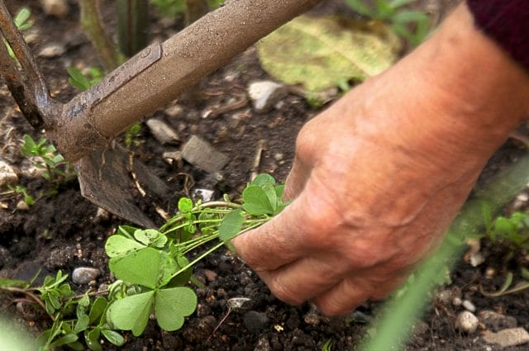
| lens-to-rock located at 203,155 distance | 58.8 cm |
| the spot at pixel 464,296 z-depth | 53.2 cm |
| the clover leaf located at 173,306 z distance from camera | 45.4 cm |
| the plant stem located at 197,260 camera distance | 46.6 cm |
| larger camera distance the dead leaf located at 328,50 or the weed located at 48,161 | The dead leaf |
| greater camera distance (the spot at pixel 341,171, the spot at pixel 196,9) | The spot at pixel 196,9 |
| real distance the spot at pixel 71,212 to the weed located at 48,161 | 3.2 cm |
